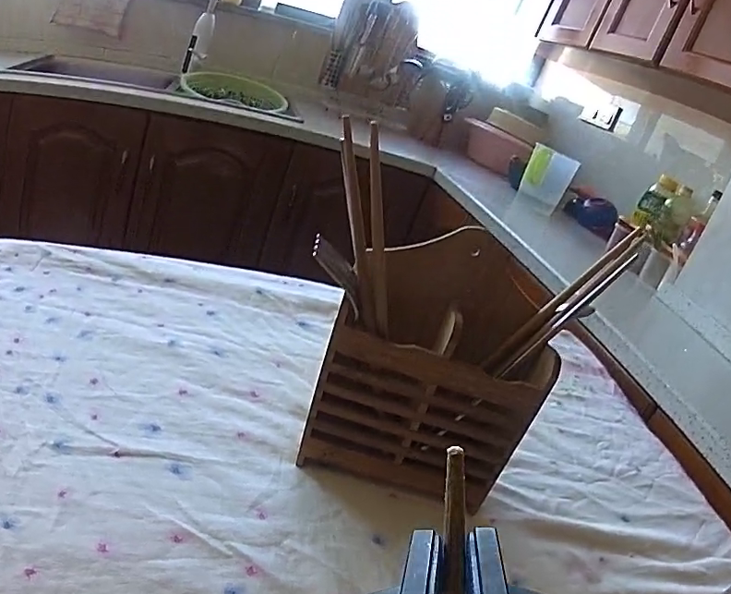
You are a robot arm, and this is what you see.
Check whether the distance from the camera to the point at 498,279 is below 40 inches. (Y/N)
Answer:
Y
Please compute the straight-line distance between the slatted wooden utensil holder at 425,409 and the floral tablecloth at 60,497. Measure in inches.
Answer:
9.4 inches
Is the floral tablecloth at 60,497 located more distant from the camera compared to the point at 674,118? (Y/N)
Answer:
N
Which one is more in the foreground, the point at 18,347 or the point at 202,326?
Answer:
the point at 18,347
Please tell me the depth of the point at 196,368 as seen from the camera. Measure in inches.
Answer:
17.7 inches
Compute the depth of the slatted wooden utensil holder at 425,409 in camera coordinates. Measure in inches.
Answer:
14.3 inches
